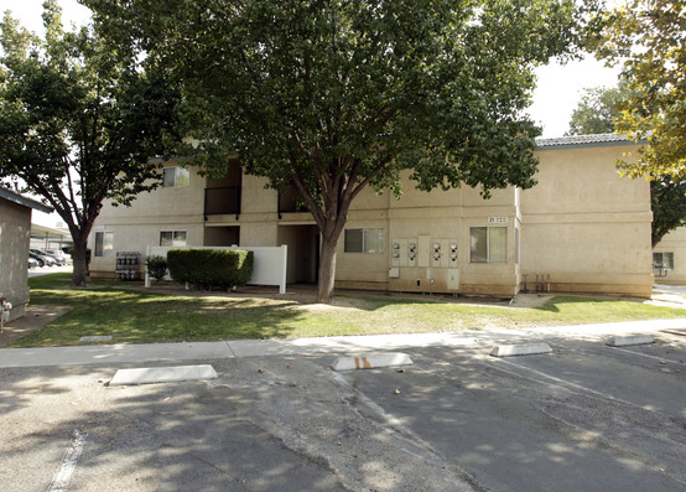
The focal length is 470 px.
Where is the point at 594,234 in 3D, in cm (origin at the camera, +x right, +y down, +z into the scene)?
(1015, -45, 1856)

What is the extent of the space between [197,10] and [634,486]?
38.2 ft

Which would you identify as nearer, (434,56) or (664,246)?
(434,56)

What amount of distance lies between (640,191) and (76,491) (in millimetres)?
20266

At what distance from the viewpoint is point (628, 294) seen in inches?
710

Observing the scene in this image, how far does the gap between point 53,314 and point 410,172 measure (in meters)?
12.8

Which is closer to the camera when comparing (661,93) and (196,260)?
(661,93)

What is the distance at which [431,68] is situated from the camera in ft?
36.5

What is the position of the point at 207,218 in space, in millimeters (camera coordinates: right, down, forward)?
(-6392, -1307, 22676)

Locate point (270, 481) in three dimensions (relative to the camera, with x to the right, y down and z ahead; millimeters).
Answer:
(-529, 1729, 3571)

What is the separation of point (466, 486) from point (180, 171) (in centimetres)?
2273

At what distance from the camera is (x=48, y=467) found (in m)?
3.77

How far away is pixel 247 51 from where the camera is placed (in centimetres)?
1256

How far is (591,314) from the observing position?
43.8ft

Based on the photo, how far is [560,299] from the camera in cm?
1633

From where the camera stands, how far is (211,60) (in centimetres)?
1262

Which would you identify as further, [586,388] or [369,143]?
[369,143]

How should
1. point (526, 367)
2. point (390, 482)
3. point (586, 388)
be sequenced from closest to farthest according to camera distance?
point (390, 482), point (586, 388), point (526, 367)

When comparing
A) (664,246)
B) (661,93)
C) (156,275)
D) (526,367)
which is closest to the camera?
(526,367)

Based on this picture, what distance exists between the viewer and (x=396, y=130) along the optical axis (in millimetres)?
12173

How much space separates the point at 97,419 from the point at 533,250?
59.0 ft

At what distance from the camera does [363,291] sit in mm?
18944

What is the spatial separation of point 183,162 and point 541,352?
10.6 meters
